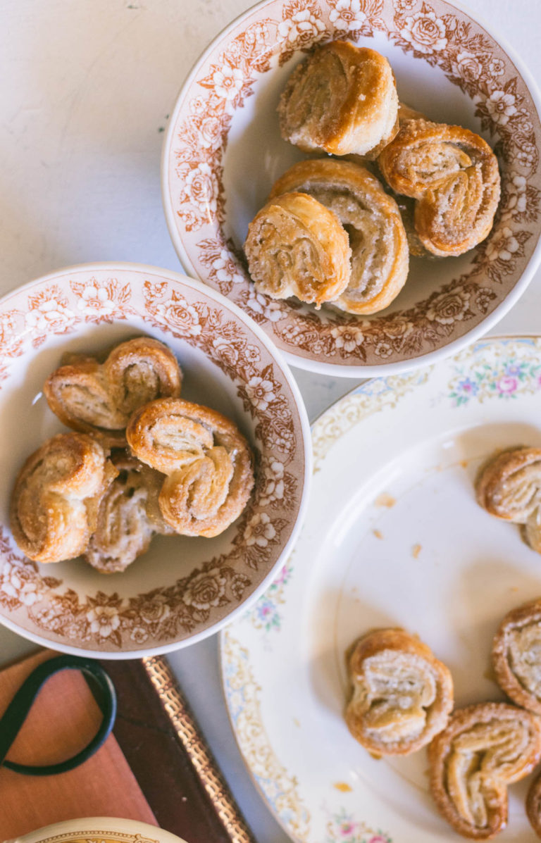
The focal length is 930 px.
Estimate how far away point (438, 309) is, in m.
0.338
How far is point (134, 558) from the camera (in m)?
0.350
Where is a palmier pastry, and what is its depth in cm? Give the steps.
Position in the image: (360, 226)
Endpoints: (321, 158), (394, 296)
Size in pixels = sqrt((394 - 321)^2 + (296 - 158)^2) = 156 px
Real size: about 5.6 cm
Depth = focal length * real size / size in pixels = 930 * 5.6 / 156 = 33.4 cm
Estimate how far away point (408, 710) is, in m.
0.377
